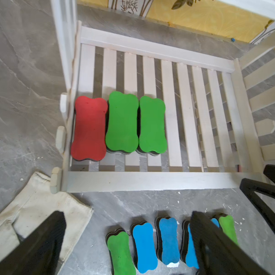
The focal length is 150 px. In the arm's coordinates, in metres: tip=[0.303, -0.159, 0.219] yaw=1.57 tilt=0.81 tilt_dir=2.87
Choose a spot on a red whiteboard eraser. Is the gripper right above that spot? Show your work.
Red whiteboard eraser: pixel (89, 129)
Going straight down, the gripper lands at: (94, 195)
Gap right in the picture ~ -0.023 m
Gap up in the picture ~ 0.075 m
Picture right, in the arm's axes = (cos(yaw), sin(yaw)) = (cos(1.57), sin(1.57)) = (0.001, 1.000)
Picture up, in the arm's axes = (-sin(yaw), cos(yaw)) = (-1.000, 0.001)
Move = gap right * picture right + gap up * picture up = -0.023 * (0.001, 1.000) + 0.075 * (-1.000, 0.001) = (-0.075, -0.023) m
New position = tip + move = (0.303, -0.159) + (-0.075, -0.023) = (0.228, -0.182) m
Length of the move = sqrt((-0.075)**2 + (-0.023)**2) = 0.078 m
Lined up (within 0.02 m)? 0.078 >= 0.02, so no
